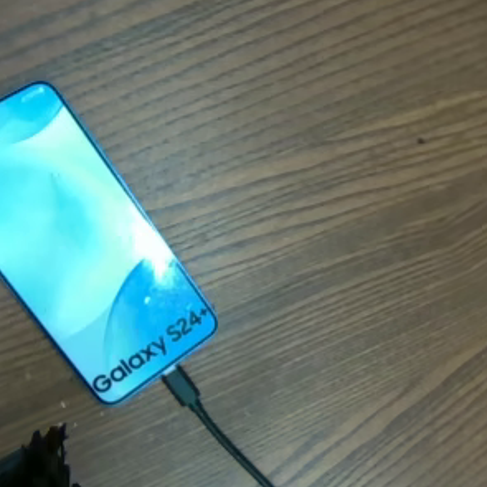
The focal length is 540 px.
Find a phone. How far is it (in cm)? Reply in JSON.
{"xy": [17, 169], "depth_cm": 26.4}
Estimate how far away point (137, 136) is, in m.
0.29
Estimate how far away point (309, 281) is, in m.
0.33
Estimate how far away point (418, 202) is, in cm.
35.3
